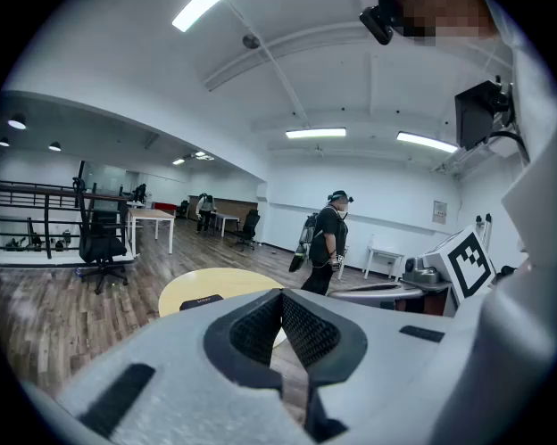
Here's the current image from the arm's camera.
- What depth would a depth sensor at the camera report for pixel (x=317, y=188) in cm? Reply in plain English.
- The camera is 386 cm from pixel (x=317, y=188).
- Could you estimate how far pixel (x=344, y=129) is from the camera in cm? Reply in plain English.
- The depth is 209 cm.
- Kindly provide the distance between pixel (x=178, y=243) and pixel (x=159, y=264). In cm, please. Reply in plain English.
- Roughly 132 cm in a straight line.
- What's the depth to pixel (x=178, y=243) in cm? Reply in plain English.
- The camera is 297 cm from pixel (x=178, y=243).
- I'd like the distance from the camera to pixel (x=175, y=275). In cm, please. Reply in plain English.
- It's 167 cm away.
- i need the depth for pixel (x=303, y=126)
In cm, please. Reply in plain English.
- About 281 cm from the camera.
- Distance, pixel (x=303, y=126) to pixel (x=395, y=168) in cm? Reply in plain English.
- ~273 cm
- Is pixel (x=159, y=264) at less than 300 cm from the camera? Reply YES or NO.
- YES
